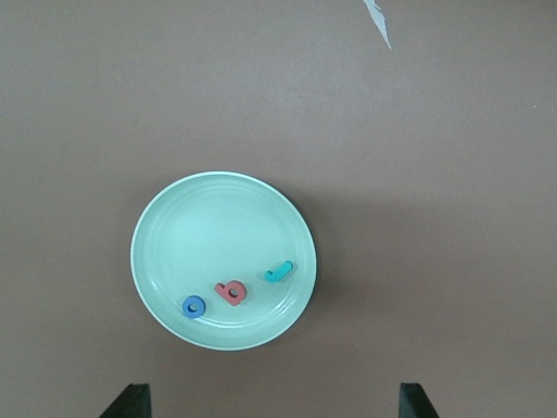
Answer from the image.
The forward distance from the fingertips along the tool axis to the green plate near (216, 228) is 12 in.
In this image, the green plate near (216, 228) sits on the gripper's left.
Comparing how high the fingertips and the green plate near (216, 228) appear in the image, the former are lower.
